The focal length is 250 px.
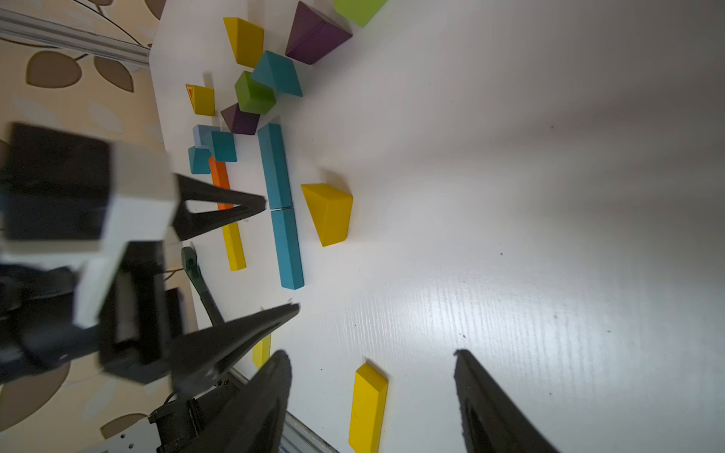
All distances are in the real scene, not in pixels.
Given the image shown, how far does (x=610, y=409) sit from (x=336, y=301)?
8.16 inches

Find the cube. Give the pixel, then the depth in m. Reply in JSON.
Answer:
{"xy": [254, 93], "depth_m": 0.275}

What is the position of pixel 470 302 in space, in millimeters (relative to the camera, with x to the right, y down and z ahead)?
(70, 51, 173)

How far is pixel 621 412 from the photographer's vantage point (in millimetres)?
132

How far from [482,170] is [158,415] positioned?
1.877 ft

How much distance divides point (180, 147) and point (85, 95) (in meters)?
0.318

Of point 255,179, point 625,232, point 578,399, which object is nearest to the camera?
point 625,232

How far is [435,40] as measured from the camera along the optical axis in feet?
0.532

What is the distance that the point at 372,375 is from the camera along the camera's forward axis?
0.785ft

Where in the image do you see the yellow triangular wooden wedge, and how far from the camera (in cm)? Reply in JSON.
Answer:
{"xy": [329, 213], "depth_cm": 21.9}

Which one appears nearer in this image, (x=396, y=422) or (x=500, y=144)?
(x=500, y=144)

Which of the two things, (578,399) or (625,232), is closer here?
(625,232)

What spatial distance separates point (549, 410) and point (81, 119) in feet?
3.095

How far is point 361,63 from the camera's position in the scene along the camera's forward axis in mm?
201

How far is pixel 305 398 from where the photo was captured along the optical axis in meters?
0.335

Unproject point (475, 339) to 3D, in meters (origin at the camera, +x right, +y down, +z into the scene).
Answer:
(0.075, 0.076, 0.175)

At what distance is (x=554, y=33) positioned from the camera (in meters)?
0.125

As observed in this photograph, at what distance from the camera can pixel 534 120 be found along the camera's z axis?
0.445ft

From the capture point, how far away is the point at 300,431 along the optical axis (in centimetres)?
35.7
